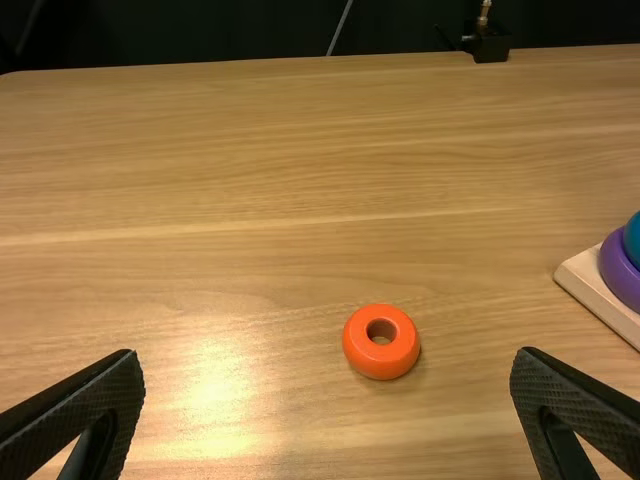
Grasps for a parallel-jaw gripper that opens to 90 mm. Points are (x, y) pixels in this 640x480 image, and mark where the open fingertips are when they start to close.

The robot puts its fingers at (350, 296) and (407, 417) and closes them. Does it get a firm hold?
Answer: Yes

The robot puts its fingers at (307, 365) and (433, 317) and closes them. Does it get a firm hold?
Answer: Yes

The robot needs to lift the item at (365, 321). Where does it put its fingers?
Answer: [[324, 338], [437, 361]]

